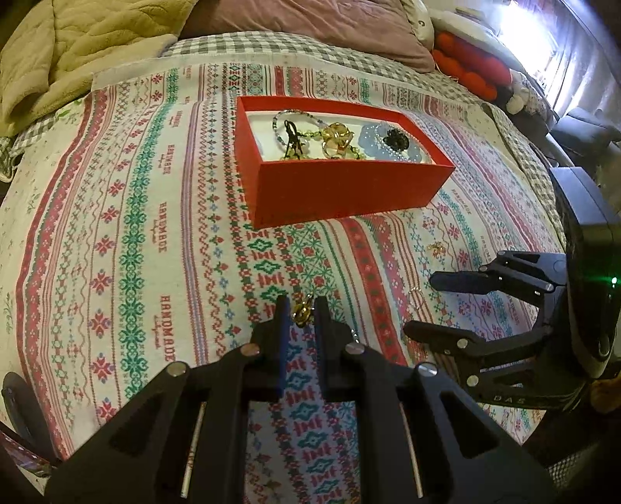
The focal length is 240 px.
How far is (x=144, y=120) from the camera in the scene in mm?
207

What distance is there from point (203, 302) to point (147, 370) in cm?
5.4

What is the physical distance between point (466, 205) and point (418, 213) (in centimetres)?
9.7

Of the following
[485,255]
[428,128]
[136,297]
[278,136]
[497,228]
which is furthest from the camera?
[428,128]

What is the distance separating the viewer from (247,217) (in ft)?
0.535

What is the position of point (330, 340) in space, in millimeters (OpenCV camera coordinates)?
(12, 37, 86)

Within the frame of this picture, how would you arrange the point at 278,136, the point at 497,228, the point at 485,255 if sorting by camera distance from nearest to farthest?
the point at 278,136 < the point at 485,255 < the point at 497,228

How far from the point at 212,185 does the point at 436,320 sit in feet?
0.655

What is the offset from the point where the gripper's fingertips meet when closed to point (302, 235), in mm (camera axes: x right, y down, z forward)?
(2, -42, 34)

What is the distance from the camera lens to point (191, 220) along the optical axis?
0.151 m

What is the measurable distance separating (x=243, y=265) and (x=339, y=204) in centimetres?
7.8

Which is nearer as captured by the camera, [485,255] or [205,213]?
[205,213]

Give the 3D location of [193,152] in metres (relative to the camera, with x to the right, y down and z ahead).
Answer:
(-0.095, -0.082, 0.184)

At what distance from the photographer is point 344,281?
154mm

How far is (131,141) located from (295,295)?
0.730 feet

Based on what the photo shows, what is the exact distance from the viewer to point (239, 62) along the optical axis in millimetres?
268

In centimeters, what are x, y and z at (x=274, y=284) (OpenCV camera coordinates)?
(-1.6, 2.3, 14.2)

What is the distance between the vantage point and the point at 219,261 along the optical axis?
14.1cm

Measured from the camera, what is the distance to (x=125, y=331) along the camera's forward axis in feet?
0.350

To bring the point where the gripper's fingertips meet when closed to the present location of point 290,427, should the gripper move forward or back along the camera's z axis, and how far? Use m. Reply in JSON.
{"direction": "back", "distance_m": 0.032}

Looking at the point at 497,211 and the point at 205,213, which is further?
the point at 497,211

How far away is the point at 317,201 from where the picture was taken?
0.508 ft

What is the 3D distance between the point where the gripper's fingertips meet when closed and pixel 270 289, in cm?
2.2

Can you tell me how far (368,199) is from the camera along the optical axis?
17.3cm

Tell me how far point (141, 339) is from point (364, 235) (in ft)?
0.545

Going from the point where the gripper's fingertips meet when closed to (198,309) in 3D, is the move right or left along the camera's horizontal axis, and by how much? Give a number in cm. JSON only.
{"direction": "left", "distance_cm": 5.8}

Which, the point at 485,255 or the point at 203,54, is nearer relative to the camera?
the point at 485,255
